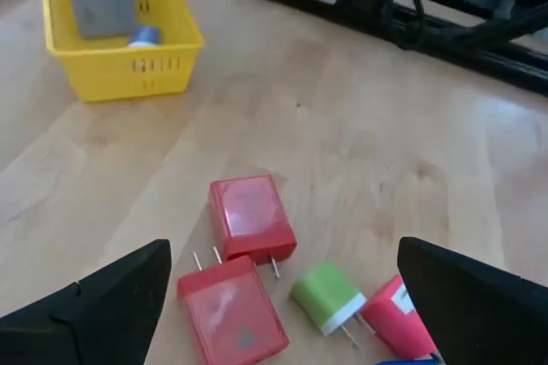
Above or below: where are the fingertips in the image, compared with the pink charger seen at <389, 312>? Above.
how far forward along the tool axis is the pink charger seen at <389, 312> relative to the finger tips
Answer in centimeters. About 6.2 cm.
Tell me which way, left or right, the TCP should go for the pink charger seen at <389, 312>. Right.
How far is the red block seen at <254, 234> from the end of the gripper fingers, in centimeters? About 10.1 cm.
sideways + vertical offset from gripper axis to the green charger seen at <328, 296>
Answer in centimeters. Right 3.4 cm and down 6.8 cm.
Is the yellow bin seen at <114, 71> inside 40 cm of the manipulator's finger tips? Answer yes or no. Yes.
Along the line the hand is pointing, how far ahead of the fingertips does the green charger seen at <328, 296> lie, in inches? About 2.5 in.
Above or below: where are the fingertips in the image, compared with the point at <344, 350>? Above.
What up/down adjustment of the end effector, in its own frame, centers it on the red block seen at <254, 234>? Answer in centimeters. Down 4.2 cm.
